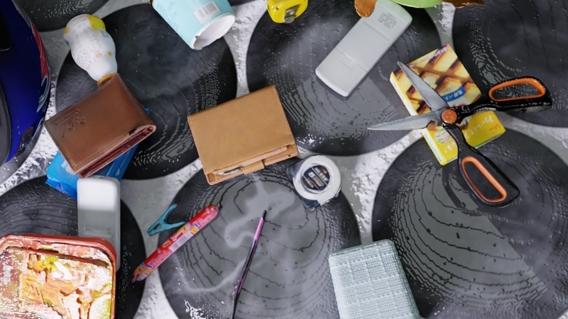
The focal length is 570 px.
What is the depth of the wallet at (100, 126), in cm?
75.2
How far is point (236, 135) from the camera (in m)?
0.768
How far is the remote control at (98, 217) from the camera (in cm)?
75.4
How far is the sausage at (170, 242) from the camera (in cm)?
76.4
